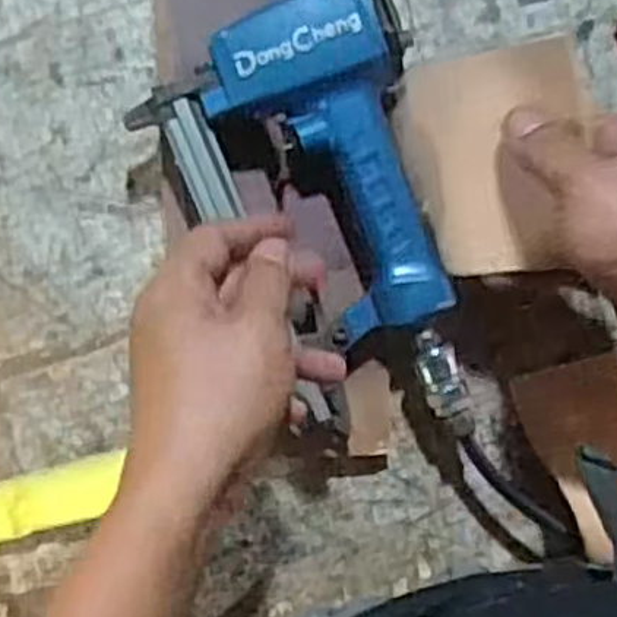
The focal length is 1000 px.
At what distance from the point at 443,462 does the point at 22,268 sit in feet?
0.822

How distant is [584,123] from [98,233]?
0.830 ft

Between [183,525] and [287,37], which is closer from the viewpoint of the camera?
[183,525]

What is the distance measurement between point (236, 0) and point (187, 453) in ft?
0.843

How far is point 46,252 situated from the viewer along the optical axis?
1.746 ft

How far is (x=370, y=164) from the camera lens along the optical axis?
0.494m

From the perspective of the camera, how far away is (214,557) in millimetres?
542

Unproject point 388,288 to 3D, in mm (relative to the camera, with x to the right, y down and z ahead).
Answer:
(40, -10, 499)

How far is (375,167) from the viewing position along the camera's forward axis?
49.4cm

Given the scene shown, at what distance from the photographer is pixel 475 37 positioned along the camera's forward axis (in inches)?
21.62

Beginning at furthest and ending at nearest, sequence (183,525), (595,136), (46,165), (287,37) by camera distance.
(46,165), (287,37), (595,136), (183,525)

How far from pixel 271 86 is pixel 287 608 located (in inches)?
11.00

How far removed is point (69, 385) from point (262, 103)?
7.15 inches

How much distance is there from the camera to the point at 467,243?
490mm

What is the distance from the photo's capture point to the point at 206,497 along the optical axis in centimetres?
38.4

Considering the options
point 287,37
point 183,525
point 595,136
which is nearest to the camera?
point 183,525

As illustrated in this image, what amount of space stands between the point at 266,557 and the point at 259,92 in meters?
0.248

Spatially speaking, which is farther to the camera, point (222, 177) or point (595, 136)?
point (222, 177)

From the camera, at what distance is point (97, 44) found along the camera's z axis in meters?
0.533

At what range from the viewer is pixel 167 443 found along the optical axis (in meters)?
0.384

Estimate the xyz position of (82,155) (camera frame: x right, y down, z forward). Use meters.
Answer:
(-0.119, -0.080, 0.533)

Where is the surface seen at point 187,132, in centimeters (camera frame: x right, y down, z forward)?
(-5.8, -8.5, 48.9)

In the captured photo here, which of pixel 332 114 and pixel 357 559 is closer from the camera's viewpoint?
pixel 332 114
